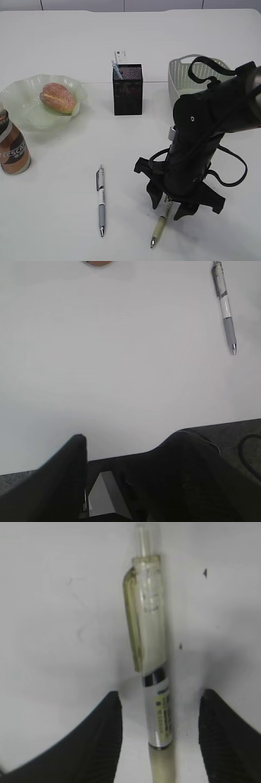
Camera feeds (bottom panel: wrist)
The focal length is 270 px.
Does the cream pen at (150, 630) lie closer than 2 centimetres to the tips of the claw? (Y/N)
N
